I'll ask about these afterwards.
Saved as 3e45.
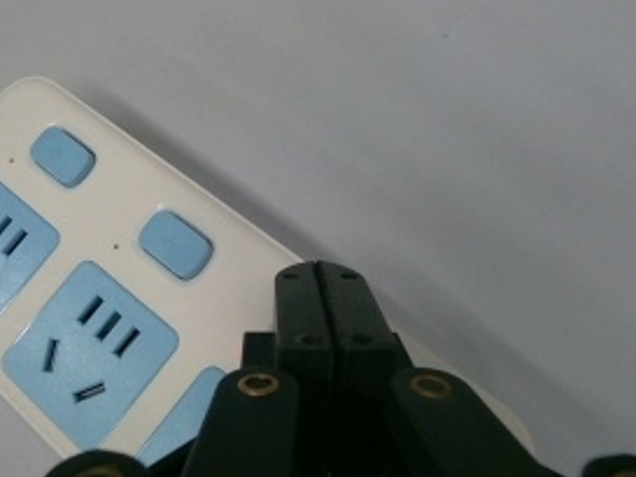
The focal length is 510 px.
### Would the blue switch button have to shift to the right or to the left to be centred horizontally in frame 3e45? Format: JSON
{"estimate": "right"}

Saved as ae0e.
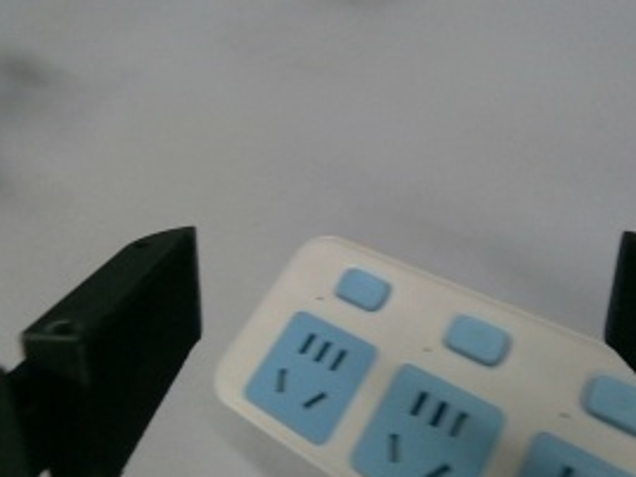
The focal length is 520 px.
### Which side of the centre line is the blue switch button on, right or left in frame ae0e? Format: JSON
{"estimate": "right"}

